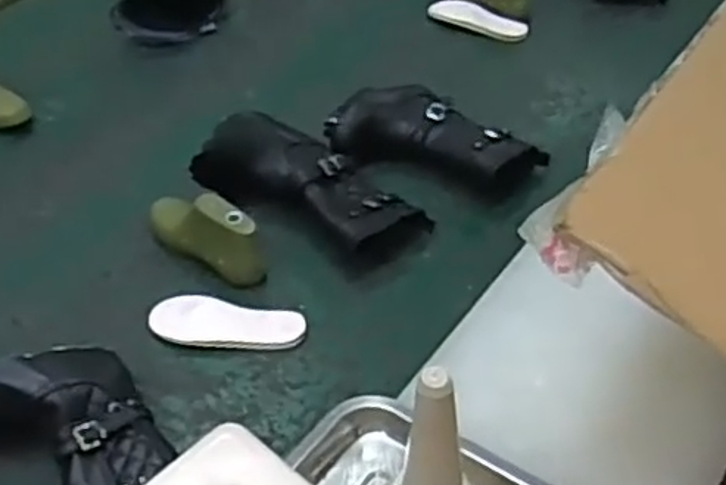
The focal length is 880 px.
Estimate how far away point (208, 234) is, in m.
0.850
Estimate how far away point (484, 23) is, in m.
1.221
